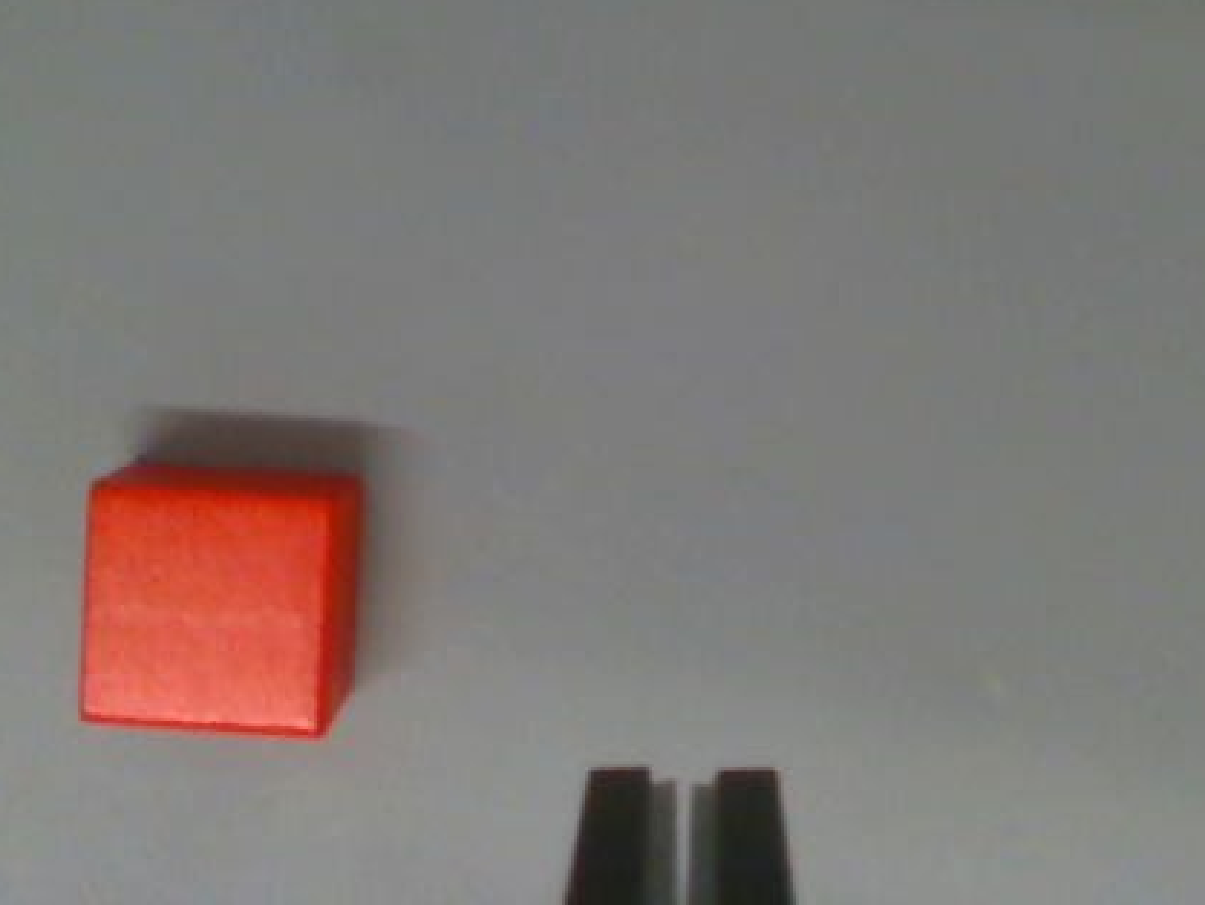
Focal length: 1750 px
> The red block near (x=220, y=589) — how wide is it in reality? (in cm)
Maybe 4.8 cm.
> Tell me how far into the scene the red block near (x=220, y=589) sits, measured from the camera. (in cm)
Maybe 31.9 cm.
